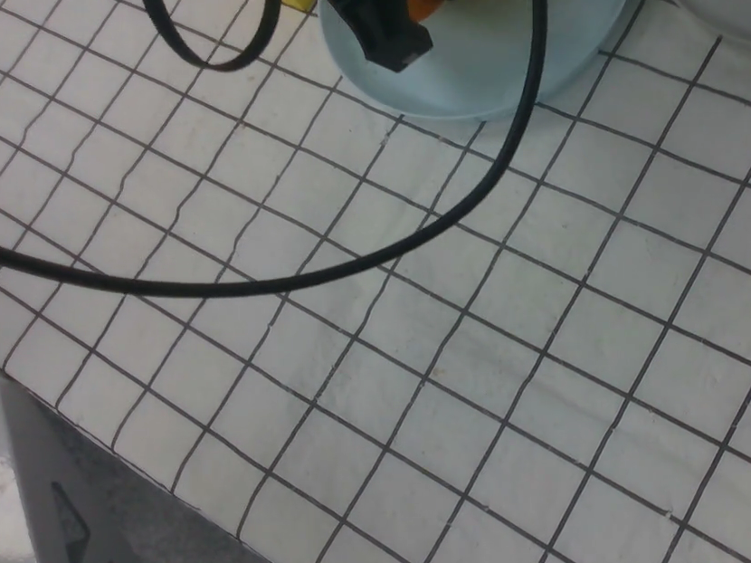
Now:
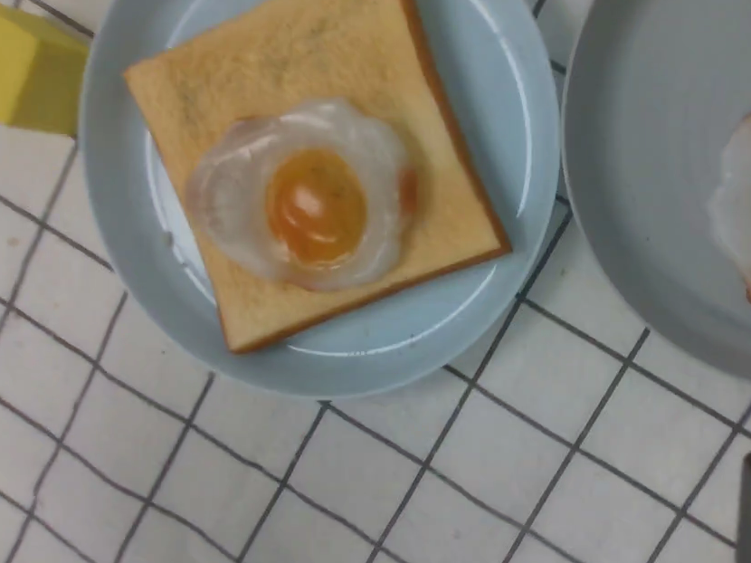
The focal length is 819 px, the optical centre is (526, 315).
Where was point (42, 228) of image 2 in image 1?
[273, 69]
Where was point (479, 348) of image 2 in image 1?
[579, 92]
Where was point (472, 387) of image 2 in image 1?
[577, 121]
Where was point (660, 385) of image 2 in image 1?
[719, 94]
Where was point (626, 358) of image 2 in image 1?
[692, 81]
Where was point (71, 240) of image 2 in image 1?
[292, 72]
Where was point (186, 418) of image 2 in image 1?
[361, 178]
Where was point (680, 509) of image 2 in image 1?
[743, 182]
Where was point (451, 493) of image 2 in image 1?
[561, 199]
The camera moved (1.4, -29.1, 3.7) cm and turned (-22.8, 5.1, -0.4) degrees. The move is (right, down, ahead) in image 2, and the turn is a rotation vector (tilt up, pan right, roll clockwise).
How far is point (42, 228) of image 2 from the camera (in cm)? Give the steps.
Match in image 1: (273, 69)
Lens distortion: small
Without the rotation = (273, 69) rotated by (22.8, -5.1, 0.4) degrees = (118, -384)
Disparity in y = -384 - 228 = -612 px
Pixels from centre = -384 - 315 = -699 px
Depth = (focal length × move down - pixels from centre × move ahead) / disparity = (819 × (-29.1) - (-699) × 3.7) / (-612) = (-23832.9 - (-2586.3)) / (-612) = -21246.6 / (-612) = 34.7 cm
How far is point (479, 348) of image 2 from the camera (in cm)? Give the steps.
Match in image 1: (579, 92)
Lens distortion: small
Without the rotation = (579, 92) rotated by (22.8, -5.1, 0.4) degrees = (512, -324)
Disparity in y = -324 - 348 = -672 px
Pixels from centre = -324 - 315 = -639 px
Depth = (focal length × move down - pixels from centre × move ahead) / disparity = (819 × (-29.1) - (-639) × 3.7) / (-672) = (-23832.9 - (-2364.3)) / (-672) = -21468.6 / (-672) = 31.9 cm
